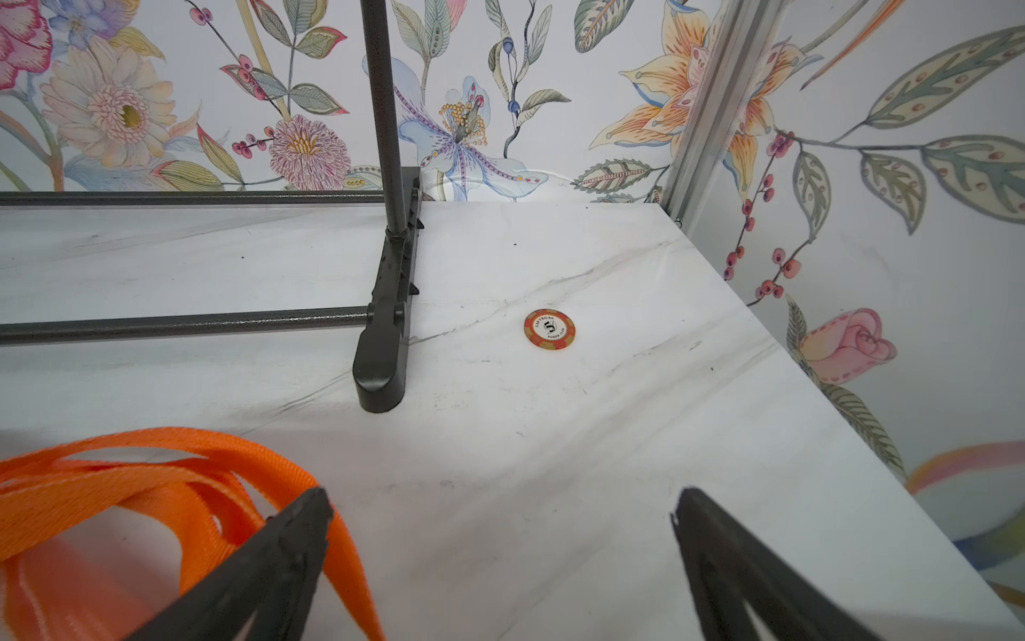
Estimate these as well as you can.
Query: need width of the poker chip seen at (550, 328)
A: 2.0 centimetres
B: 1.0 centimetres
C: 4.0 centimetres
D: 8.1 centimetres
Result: C
